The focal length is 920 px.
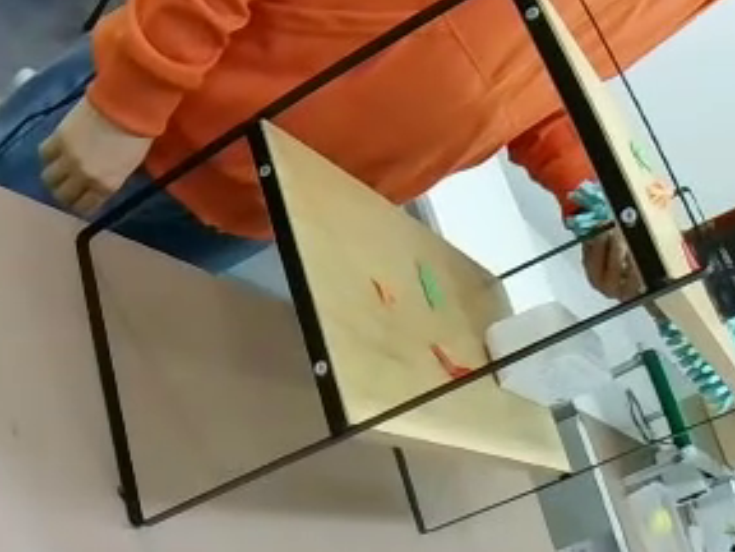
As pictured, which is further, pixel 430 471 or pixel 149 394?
pixel 430 471

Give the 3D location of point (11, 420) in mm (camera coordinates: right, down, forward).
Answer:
(-204, 78, 495)

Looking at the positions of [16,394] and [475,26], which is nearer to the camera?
[16,394]

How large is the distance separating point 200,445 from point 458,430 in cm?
18.4

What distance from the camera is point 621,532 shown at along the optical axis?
220.2cm

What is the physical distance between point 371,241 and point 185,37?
0.662ft

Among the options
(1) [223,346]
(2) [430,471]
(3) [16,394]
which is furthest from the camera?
(2) [430,471]

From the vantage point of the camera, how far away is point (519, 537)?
1.100 m

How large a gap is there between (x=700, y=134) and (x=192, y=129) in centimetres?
297.9

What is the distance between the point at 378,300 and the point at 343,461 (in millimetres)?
258

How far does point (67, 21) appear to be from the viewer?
8.022 feet

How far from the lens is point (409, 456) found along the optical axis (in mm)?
933

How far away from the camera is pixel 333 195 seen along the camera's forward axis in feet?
2.008

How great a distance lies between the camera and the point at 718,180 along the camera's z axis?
3.642 meters

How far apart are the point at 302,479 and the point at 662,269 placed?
408mm

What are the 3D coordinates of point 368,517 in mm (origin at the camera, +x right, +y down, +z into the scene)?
(1, 213, 797)

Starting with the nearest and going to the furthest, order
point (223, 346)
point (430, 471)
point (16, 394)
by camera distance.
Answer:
point (16, 394) → point (223, 346) → point (430, 471)

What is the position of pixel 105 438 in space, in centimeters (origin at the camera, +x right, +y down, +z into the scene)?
(-16.5, 9.9, 55.6)

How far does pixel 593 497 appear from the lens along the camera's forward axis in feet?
7.425

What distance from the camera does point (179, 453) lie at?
0.612 metres

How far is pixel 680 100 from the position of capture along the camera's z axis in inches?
124.30

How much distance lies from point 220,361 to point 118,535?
0.713 feet
